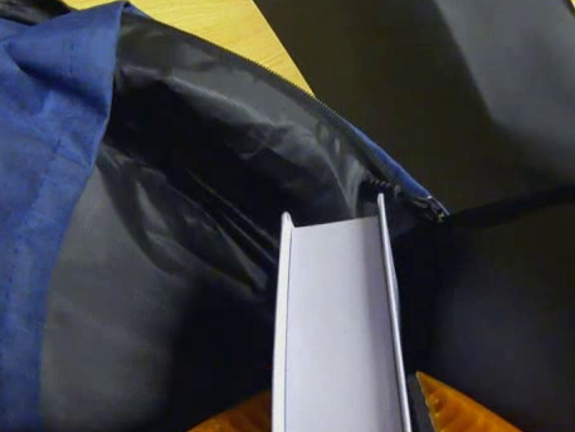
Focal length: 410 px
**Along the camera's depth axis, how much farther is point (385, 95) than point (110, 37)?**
12.1 inches behind.

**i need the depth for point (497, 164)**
Its depth is about 16.7 inches.

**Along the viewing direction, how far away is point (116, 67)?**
4.9 inches or so.

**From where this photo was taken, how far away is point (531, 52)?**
Close to 13.6 inches.

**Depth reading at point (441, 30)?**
It's roughly 14.2 inches from the lens.

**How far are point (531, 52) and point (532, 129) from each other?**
About 4.1 inches, straight-line.

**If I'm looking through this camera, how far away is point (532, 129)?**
The depth is 15.3 inches.

